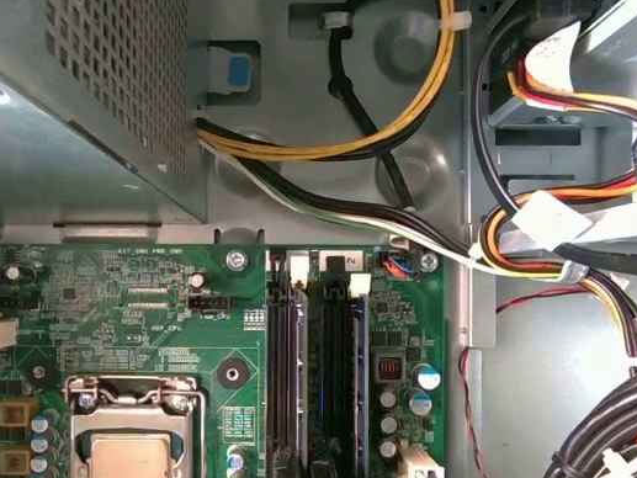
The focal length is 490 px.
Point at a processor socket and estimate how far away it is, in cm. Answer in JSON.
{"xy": [129, 450], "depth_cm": 18.1}
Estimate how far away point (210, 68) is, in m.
0.195
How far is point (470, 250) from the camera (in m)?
0.170
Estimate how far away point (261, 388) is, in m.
0.181
